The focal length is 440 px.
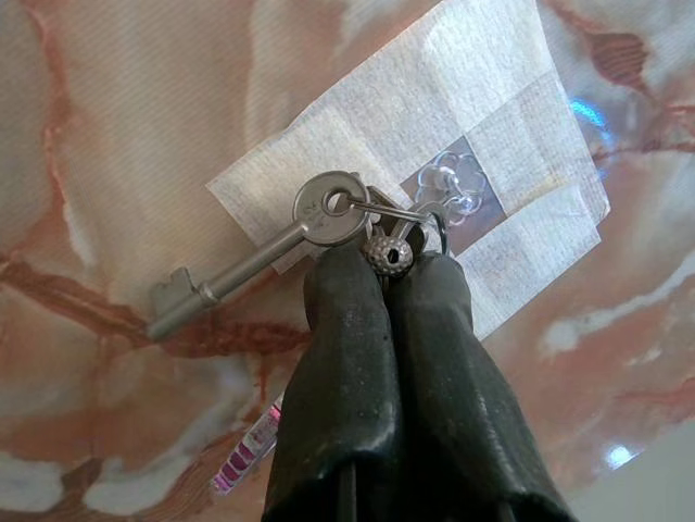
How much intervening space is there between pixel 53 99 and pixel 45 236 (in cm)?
3.6

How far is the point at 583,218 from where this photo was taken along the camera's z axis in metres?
0.153

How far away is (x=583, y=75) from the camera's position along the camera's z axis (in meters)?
0.133

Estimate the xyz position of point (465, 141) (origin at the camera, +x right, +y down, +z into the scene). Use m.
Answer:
(0.035, -0.035, 0.131)

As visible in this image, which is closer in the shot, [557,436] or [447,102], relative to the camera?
[447,102]

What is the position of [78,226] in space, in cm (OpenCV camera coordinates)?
(-7.2, -0.9, 11.7)

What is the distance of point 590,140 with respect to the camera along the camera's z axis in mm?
142

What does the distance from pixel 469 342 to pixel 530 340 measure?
0.115 metres

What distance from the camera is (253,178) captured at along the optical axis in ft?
0.396

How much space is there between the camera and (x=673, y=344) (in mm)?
191

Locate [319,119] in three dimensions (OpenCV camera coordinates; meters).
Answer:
(-0.008, -0.038, 0.119)

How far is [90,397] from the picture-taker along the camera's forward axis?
13.9 centimetres

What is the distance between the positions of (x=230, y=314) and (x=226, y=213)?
0.033 m

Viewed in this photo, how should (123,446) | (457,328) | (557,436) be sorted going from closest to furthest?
(457,328) → (123,446) → (557,436)

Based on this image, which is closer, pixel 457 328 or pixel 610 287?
pixel 457 328

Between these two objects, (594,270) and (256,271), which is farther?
(594,270)

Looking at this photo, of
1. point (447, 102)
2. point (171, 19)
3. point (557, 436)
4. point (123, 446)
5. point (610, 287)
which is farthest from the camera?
point (557, 436)

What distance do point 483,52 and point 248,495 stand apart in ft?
0.569

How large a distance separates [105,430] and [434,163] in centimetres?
13.6

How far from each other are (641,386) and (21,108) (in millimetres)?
247

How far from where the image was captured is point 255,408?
0.154 m

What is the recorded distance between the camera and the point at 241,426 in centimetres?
15.6

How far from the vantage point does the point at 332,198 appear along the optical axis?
115 mm
